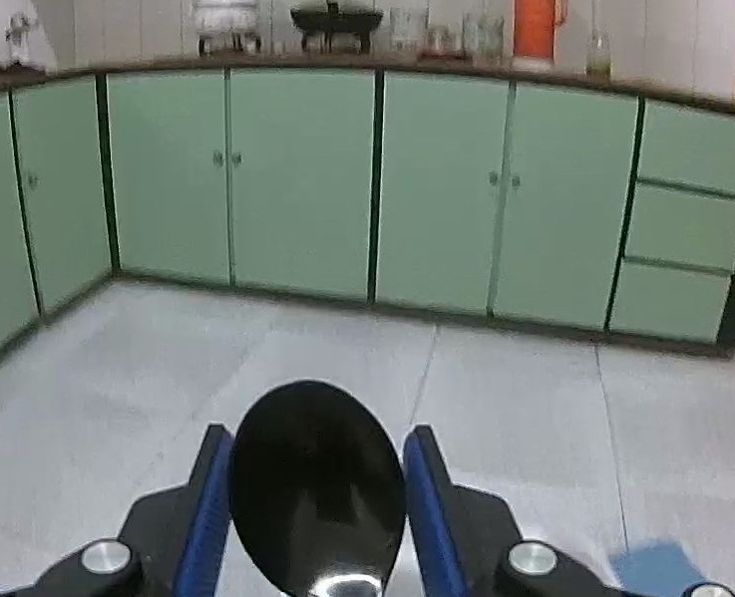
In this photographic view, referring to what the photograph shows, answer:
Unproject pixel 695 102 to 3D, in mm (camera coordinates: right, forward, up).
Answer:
(897, 1435, 526)

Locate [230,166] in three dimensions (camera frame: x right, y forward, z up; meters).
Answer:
(-0.414, 1.819, 0.404)

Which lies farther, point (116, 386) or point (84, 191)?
point (84, 191)

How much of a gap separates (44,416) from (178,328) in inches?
21.65

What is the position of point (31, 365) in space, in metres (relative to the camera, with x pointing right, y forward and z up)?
(-0.931, 1.521, -0.188)

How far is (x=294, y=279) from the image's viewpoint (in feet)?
6.317

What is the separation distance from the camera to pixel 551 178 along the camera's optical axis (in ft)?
5.317

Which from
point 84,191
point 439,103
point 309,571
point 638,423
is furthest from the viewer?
point 84,191

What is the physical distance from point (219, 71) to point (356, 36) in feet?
1.487

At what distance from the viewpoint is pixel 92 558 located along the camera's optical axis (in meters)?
0.073

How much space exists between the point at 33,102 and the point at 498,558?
1824mm

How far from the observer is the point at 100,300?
1938 mm

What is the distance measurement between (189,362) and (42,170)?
0.724 m

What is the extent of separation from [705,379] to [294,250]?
4.307 feet

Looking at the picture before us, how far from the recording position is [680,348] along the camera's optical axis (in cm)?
173.9

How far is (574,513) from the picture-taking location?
1.126 metres

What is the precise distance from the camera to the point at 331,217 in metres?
1.816

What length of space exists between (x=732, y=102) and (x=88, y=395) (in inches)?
74.04

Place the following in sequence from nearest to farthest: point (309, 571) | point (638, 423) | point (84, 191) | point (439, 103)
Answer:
point (309, 571) → point (638, 423) → point (439, 103) → point (84, 191)

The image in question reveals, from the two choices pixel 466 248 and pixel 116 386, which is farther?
pixel 466 248

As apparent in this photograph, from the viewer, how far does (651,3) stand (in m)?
1.811

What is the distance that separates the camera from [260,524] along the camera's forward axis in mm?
109

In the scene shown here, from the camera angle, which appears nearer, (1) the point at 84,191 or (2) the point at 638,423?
(2) the point at 638,423
